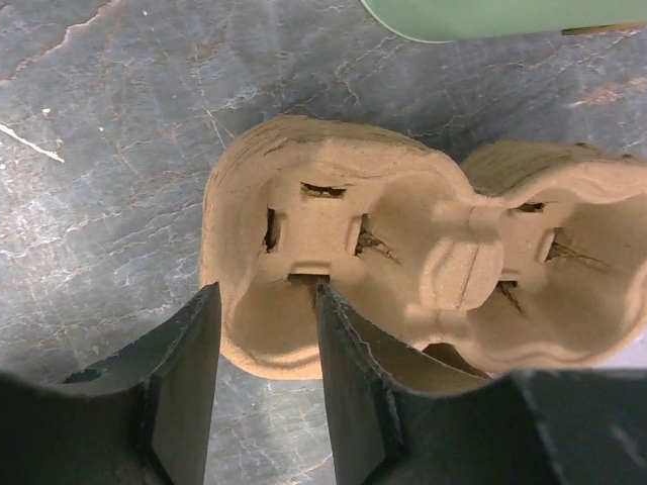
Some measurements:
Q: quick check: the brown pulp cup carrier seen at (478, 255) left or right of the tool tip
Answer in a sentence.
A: The brown pulp cup carrier seen at (478, 255) lies to the gripper's right.
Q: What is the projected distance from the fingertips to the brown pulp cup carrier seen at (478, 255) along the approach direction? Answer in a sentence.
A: Depth-wise, along the approach, the brown pulp cup carrier seen at (478, 255) lies in front of the fingers by 27 mm.
